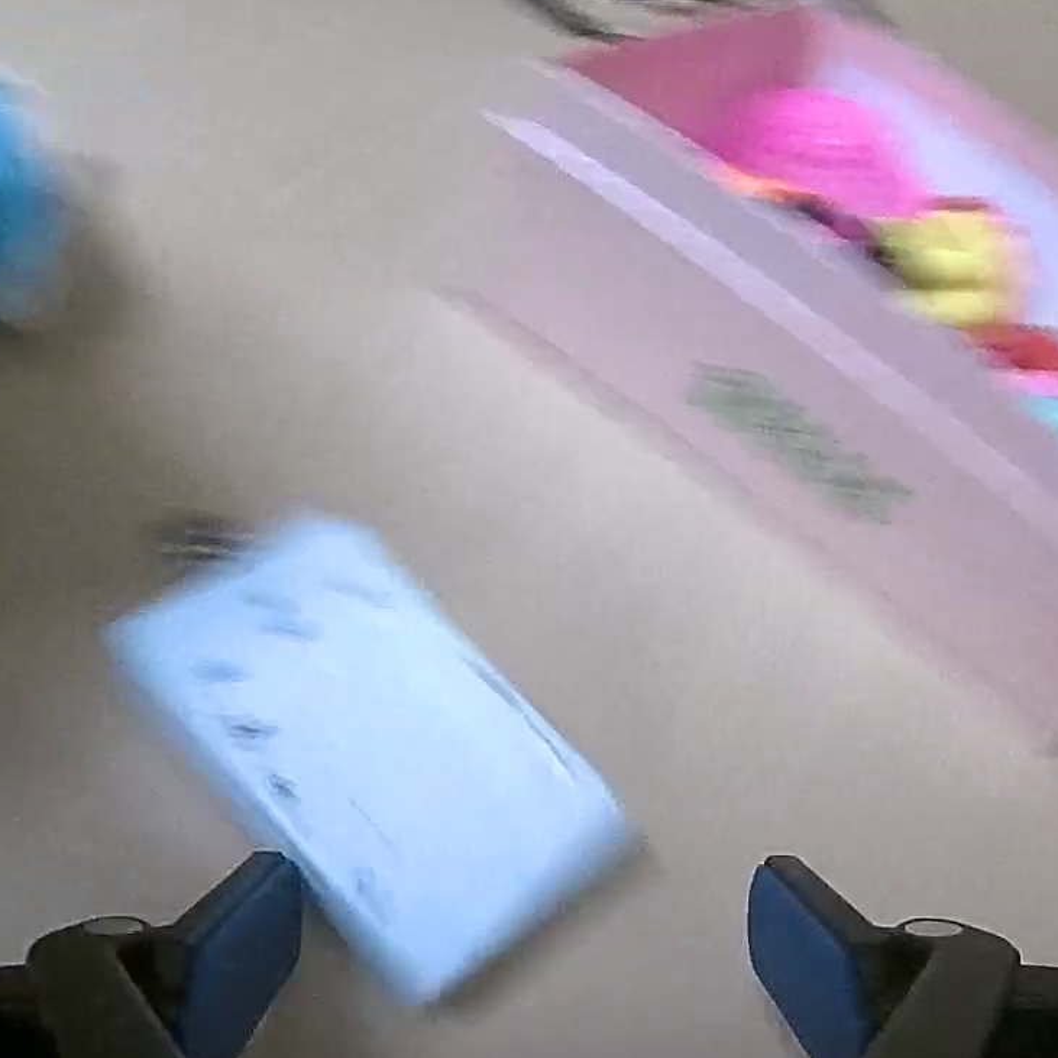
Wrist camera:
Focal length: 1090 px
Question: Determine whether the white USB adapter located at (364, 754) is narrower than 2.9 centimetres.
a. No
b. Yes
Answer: a

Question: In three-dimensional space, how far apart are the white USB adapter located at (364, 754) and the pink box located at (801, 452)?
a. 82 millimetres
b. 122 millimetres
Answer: b

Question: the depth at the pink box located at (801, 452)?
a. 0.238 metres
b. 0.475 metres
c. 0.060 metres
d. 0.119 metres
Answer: a

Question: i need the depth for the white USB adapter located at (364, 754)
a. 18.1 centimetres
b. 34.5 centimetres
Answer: a

